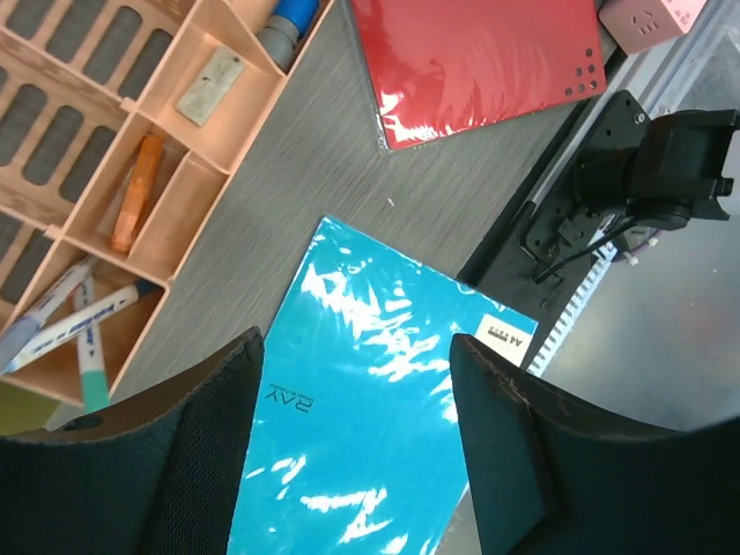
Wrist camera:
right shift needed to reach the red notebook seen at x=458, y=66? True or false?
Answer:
true
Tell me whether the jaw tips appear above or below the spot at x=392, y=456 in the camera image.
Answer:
above
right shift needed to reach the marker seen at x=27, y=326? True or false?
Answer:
false
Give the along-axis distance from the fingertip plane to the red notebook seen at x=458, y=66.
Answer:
12.6 in
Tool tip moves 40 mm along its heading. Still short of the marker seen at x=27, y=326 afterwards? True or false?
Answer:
true
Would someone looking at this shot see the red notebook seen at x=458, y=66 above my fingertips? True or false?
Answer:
true
